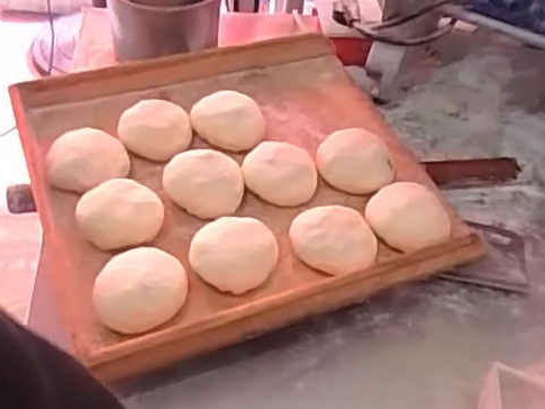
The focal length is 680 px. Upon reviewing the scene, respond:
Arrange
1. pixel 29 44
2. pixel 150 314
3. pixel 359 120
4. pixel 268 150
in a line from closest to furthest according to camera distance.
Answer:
pixel 150 314 → pixel 268 150 → pixel 359 120 → pixel 29 44

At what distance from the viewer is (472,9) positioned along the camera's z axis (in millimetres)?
821

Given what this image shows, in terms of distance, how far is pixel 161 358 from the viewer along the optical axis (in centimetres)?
54.7

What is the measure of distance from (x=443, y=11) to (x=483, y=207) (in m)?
0.248

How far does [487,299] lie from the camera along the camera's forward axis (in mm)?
671

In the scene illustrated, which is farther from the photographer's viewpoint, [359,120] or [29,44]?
[29,44]

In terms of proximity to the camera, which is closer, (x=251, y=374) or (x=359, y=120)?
(x=251, y=374)

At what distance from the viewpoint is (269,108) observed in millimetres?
783

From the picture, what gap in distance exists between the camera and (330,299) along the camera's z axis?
591mm

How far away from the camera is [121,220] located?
61.9 centimetres

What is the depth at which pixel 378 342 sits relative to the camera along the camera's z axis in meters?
0.631

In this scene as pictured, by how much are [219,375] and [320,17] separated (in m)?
0.560

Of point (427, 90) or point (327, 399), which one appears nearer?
point (327, 399)

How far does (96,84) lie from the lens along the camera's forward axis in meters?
0.767

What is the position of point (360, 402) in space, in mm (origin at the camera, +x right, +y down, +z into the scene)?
(76, 172, 590)

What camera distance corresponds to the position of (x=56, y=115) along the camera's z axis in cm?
75.2

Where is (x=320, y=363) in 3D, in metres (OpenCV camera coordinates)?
(0.043, 0.142, 0.609)

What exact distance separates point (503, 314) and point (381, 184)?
175 mm

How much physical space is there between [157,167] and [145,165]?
0.043ft

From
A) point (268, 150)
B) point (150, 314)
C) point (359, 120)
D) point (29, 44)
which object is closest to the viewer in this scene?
point (150, 314)

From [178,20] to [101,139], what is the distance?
9.00 inches

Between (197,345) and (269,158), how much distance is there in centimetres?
21.3

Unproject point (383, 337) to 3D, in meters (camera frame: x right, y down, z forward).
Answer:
(0.104, 0.124, 0.634)
